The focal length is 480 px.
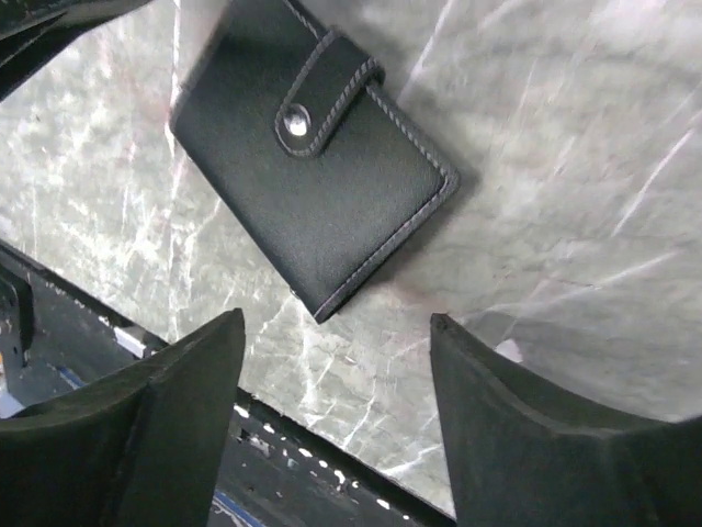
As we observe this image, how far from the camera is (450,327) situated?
12.7cm

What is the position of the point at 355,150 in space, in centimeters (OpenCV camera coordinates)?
(0.2, -3.6, 15.4)

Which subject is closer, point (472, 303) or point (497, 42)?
point (497, 42)

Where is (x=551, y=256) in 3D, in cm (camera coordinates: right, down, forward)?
(6.0, -0.2, 14.2)

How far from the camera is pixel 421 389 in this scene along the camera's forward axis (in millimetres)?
177

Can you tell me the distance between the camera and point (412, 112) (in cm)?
15.6

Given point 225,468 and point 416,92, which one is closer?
point 416,92

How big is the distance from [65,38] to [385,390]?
16.7 centimetres

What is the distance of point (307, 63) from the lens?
154 millimetres

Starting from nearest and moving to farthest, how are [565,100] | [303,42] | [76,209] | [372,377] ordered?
[565,100] → [303,42] → [372,377] → [76,209]

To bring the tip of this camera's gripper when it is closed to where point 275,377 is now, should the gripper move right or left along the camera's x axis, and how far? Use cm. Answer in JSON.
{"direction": "left", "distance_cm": 2.9}

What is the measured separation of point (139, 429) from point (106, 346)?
0.250 metres

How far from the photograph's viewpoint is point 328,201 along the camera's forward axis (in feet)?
0.536

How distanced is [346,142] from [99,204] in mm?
184

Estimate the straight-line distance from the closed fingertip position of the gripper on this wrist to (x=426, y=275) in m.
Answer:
0.038

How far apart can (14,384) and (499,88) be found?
1.409ft

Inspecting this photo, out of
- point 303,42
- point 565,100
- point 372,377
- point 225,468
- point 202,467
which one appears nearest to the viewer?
point 202,467

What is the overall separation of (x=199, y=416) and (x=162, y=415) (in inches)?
0.85

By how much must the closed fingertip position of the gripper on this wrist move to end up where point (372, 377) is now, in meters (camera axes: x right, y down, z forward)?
(0.014, 0.027, 0.039)

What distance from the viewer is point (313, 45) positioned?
5.99 inches

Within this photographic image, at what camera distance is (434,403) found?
175 mm

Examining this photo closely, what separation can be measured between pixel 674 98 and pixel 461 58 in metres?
0.058

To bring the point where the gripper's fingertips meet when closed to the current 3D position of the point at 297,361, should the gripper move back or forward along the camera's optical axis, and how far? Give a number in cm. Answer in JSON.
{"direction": "forward", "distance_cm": 6.0}

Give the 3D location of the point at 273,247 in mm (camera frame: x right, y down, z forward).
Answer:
(-29, -6, 180)

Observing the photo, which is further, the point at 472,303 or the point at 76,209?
the point at 76,209

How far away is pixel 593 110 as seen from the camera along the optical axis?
5.03 inches

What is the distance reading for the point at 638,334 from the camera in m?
0.133
